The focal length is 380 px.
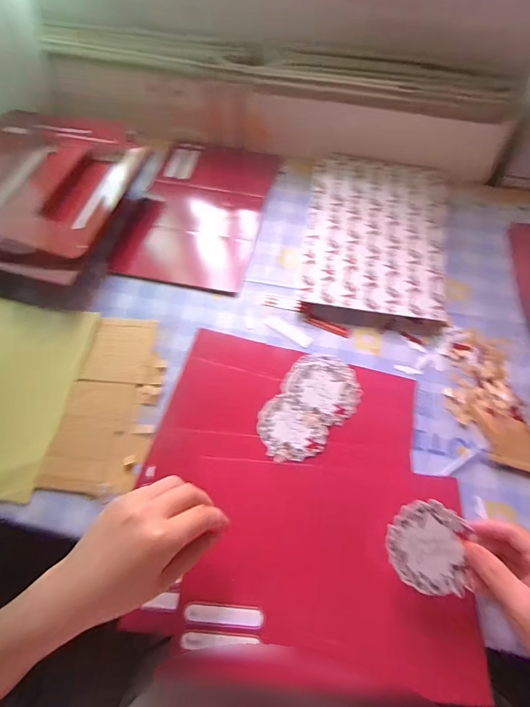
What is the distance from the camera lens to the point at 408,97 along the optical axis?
21.61 inches

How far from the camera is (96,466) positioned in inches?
15.24

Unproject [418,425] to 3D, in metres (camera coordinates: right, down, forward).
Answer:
(0.164, 0.077, 0.406)

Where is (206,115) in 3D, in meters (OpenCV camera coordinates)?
(-0.090, -0.364, 0.578)

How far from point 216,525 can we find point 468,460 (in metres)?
0.26

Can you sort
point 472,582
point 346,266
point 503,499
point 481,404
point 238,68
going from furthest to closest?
1. point 238,68
2. point 346,266
3. point 481,404
4. point 503,499
5. point 472,582

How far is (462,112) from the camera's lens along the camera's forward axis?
0.54 meters

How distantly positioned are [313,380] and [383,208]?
28.0cm

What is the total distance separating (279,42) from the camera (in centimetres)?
56.5

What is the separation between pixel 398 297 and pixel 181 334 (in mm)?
266

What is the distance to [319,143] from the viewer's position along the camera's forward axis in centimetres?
60.2

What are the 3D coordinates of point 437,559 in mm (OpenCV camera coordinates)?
(144, 171, 316)

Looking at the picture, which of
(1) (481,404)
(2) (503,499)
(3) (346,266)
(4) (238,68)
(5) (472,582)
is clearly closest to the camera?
(5) (472,582)

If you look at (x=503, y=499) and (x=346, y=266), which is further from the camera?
(x=346, y=266)

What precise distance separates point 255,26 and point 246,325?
450mm

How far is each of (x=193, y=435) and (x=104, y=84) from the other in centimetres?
57.3

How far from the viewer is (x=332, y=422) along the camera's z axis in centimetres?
40.4

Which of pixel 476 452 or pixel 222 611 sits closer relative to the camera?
pixel 222 611

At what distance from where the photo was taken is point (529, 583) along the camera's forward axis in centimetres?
28.6

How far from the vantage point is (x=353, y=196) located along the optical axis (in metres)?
0.54

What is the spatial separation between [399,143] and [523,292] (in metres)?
0.29

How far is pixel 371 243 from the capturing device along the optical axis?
498 mm

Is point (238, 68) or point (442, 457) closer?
point (442, 457)
